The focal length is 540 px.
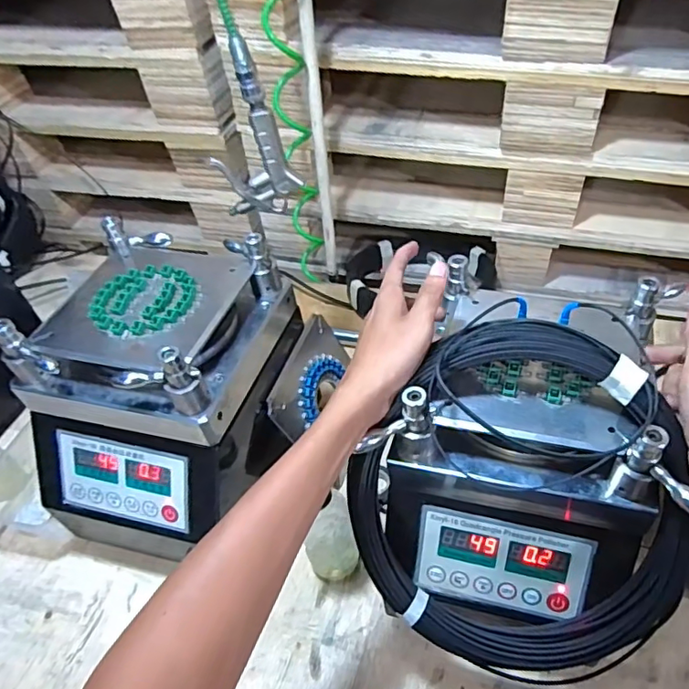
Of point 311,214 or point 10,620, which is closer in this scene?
point 10,620

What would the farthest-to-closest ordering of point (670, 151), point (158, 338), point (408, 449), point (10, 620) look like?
point (670, 151) > point (10, 620) > point (158, 338) > point (408, 449)

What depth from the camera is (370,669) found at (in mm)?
537

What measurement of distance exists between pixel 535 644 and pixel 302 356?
1.358 feet

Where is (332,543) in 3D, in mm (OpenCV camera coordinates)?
(-12, 242, 629)

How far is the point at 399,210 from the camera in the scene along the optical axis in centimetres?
100.4

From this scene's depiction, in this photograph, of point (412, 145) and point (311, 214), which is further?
point (311, 214)

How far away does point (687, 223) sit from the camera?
0.907 metres

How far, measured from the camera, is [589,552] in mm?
420

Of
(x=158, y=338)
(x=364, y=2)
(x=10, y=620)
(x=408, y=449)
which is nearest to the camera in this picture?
(x=408, y=449)

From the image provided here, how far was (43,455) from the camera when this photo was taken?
0.610 meters

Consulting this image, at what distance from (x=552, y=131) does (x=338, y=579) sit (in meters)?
0.699

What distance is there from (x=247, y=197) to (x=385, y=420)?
0.366m

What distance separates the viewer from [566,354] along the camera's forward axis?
15.95 inches

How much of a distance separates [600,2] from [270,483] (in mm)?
729

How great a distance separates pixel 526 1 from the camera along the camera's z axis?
730 millimetres

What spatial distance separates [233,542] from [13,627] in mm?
469

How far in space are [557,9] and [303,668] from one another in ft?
2.825

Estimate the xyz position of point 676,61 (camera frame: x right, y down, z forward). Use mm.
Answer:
(451, -376, 727)

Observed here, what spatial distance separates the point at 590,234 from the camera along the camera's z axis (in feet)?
2.920

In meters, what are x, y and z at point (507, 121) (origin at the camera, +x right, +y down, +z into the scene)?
(0.250, -0.327, 0.830)

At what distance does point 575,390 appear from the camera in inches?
16.39
